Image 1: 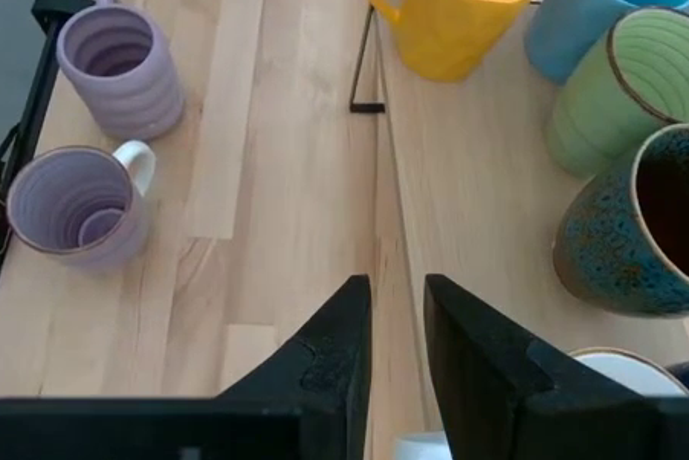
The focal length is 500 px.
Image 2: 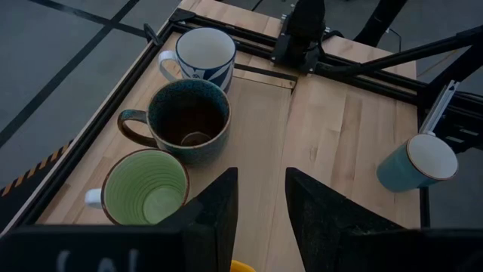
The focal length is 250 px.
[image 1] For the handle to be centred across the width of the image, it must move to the right.
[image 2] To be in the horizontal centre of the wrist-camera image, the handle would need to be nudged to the right.
